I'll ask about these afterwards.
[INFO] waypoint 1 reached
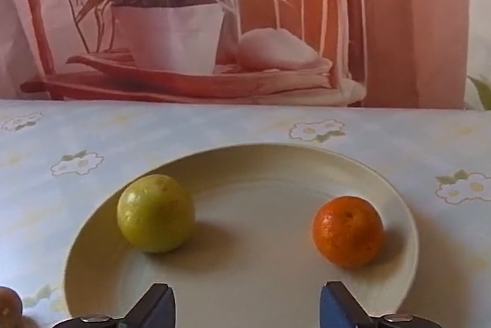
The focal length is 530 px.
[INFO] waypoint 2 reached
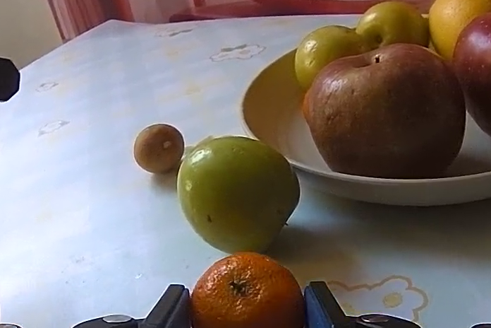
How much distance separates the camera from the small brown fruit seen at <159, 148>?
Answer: 10.9 inches
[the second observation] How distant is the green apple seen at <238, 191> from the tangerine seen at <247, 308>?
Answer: 2.9 inches
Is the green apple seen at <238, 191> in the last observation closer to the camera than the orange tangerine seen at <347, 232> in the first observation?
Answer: yes
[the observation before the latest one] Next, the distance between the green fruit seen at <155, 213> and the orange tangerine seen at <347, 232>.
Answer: 4.2 inches
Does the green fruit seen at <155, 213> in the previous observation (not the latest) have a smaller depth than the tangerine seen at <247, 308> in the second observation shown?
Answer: no
